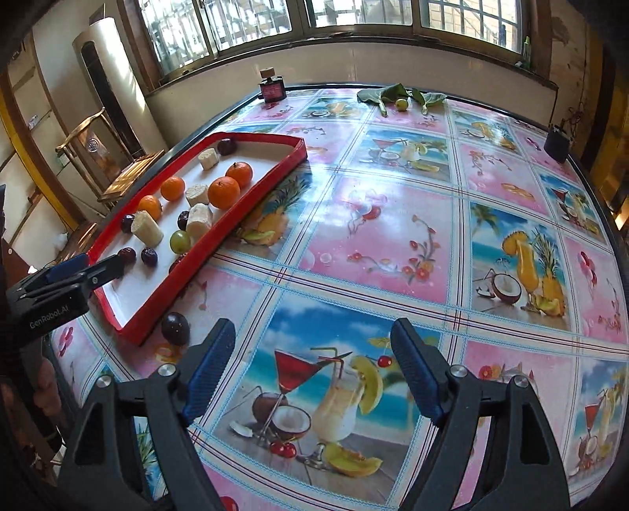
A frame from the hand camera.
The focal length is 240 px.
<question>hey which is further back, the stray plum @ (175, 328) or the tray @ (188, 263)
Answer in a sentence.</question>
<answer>The tray is further away.</answer>
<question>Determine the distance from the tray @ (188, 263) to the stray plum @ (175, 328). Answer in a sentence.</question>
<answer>It comes to 5.7 centimetres.</answer>
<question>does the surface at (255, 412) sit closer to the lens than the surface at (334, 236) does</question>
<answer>yes</answer>
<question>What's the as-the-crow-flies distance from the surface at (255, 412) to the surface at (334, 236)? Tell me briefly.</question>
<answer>Roughly 15.0 centimetres.</answer>
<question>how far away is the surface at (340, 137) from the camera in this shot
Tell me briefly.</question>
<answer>Approximately 30.6 centimetres.</answer>
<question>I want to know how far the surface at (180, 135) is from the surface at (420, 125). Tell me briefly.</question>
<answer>Just about 187.2 centimetres.</answer>
